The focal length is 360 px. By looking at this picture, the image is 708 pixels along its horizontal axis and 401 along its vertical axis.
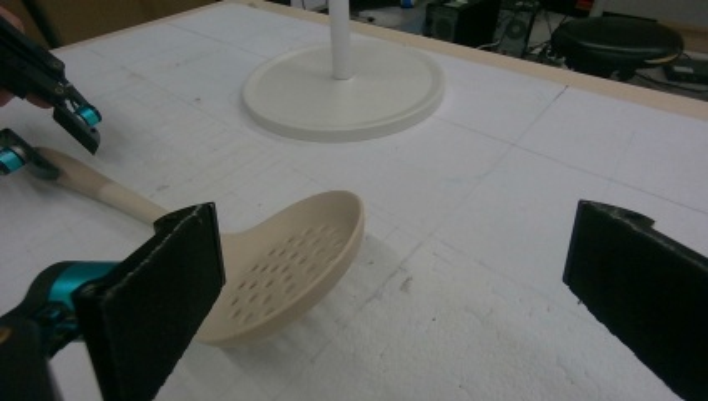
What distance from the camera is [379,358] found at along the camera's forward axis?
172 millimetres

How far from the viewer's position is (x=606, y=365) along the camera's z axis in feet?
0.536

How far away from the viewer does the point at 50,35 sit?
4.835 feet

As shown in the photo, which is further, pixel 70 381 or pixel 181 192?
pixel 181 192

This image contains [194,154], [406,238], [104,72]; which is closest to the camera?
[406,238]

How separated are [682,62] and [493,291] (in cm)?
138.0

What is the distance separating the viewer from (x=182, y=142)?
321 mm

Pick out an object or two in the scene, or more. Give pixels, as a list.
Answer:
- bowl (284, 264)

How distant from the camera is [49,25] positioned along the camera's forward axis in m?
1.448

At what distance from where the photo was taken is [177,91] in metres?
0.401

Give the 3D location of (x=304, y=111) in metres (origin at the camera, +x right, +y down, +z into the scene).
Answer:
(-0.044, -0.080, 0.327)

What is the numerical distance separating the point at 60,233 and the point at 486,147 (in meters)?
0.317

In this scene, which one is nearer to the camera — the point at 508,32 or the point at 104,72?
the point at 104,72

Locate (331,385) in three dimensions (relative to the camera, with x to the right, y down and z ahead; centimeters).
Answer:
(-1.0, 8.4, 16.4)

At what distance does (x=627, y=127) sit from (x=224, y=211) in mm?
329

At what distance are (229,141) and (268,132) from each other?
3.4 centimetres

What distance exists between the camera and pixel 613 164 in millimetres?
267

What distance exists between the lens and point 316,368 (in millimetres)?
170
